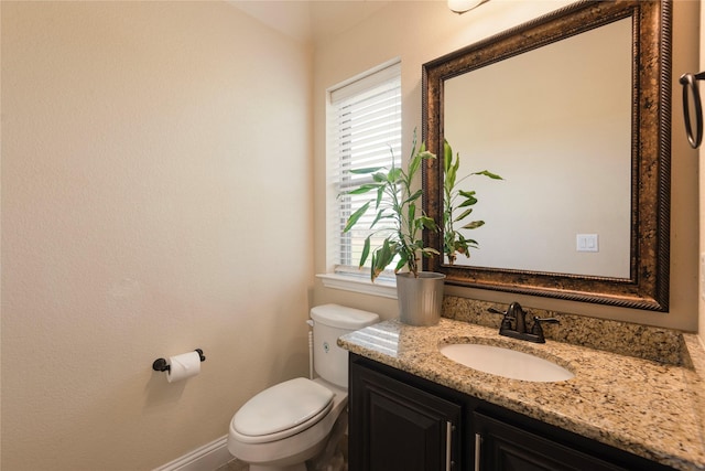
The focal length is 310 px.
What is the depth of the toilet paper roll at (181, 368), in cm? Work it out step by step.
Endpoints: (167, 372), (201, 364)
True size ~ 16.4 cm
Size in pixels = sqrt((201 - 167)**2 + (372 - 364)**2) = 35 px
Distance = focal length * true size / size in pixels = 310 * 16.4 / 35 = 145.3 cm
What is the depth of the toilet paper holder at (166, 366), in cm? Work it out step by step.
Endpoints: (152, 368), (204, 355)
True size ~ 25.4 cm
Size in pixels = sqrt((204 - 152)**2 + (368 - 355)**2) = 54 px
Distance = focal length * true size / size in pixels = 310 * 25.4 / 54 = 145.8 cm
